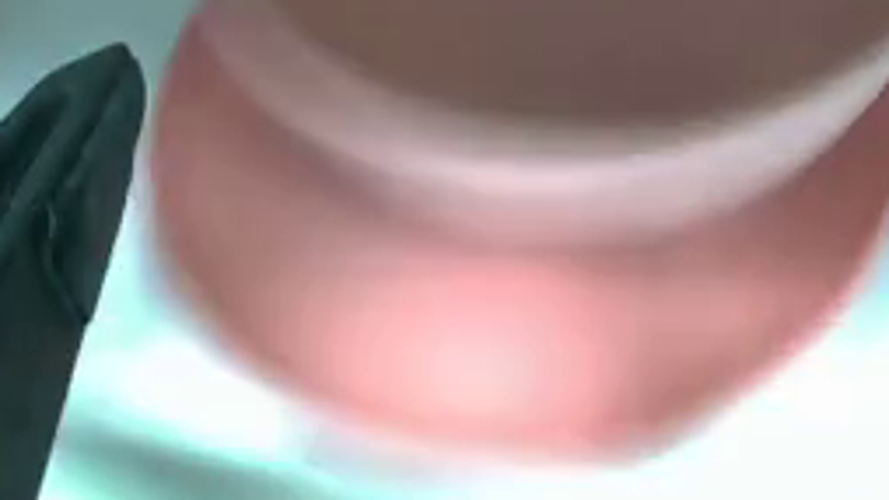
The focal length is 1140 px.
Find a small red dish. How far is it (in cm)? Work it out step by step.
Location: (481, 351)
Opposite edges: (156, 230), (850, 285)
Apparent size = sqrt((850 - 156)**2 + (285 - 230)**2) = 696 px
Real size ~ 14.3 cm
Depth = focal length * real size / apparent size = 1140 * 14.3 / 696 = 23.4 cm
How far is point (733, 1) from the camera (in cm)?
23.0
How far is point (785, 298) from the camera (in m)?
0.21
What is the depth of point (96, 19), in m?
0.29
